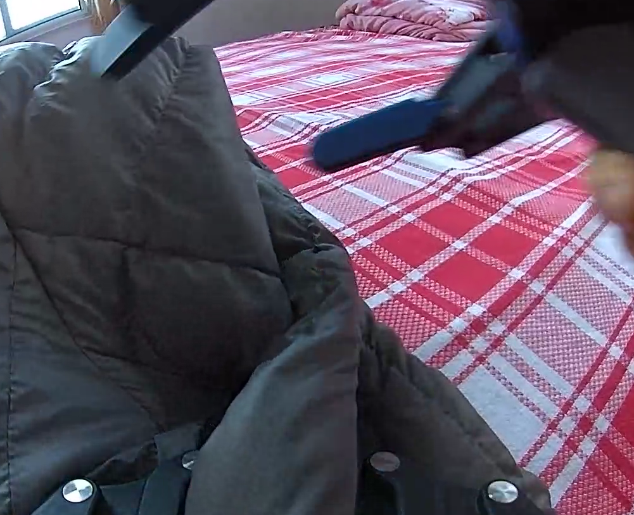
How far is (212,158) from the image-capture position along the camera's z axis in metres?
0.134

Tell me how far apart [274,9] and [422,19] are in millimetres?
1314

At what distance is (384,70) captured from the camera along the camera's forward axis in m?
0.646

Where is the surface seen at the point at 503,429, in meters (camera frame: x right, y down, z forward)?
(0.071, 0.063, 0.125)

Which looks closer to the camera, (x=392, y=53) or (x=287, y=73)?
(x=287, y=73)

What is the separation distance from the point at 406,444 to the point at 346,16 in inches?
60.74

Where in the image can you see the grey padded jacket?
[81,242]

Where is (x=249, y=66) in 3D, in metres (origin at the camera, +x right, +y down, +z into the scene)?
(-0.144, -0.436, 0.805)

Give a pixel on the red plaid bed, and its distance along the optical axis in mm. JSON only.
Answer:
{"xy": [569, 293], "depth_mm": 181}

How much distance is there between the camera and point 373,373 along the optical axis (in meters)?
0.121

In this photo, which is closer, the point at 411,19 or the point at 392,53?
the point at 392,53

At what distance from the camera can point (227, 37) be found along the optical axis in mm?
1940

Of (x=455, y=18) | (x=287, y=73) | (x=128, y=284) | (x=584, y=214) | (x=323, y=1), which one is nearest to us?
(x=128, y=284)

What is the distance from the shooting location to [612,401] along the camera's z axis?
12.5cm

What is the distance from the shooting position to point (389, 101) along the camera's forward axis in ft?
1.592

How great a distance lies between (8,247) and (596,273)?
28.7cm

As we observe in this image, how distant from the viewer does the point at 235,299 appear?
5.03 inches

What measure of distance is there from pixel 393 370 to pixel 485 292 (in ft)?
0.298

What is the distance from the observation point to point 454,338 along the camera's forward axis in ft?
0.537
